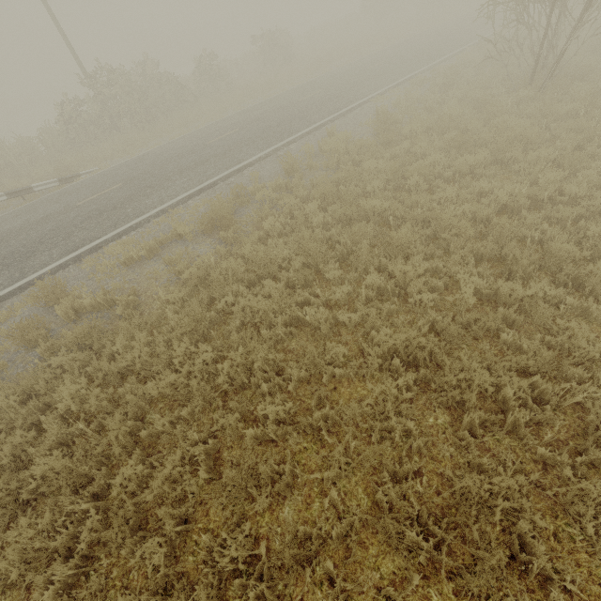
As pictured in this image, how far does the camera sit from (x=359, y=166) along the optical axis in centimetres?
947

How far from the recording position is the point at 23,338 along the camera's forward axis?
5.95 meters

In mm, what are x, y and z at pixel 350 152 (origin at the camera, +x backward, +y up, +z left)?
(-9781, 4814, -1635)

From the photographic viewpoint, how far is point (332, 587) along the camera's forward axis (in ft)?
9.84

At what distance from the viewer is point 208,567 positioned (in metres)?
3.21

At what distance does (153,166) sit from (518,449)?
14.5m

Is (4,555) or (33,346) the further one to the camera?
(33,346)

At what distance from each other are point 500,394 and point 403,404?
1203 mm

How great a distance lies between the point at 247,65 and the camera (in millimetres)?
28250

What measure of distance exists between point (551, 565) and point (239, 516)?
3.13m

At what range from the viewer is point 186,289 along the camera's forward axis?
647cm

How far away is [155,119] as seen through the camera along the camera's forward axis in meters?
19.7

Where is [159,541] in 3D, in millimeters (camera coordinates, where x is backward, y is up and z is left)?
(-3562, -2856, 1675)

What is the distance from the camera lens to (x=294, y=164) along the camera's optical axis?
949 cm

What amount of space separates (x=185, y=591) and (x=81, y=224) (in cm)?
1043

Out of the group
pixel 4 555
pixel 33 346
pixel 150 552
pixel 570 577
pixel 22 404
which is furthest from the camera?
pixel 33 346

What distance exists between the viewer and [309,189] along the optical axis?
29.7ft

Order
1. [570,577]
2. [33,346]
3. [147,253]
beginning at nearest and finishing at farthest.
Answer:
1. [570,577]
2. [33,346]
3. [147,253]

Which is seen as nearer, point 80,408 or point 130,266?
point 80,408

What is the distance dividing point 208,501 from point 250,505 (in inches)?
22.1

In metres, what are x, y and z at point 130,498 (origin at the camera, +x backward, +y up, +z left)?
(-3.97, -2.61, 2.25)

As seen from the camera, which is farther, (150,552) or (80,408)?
(80,408)
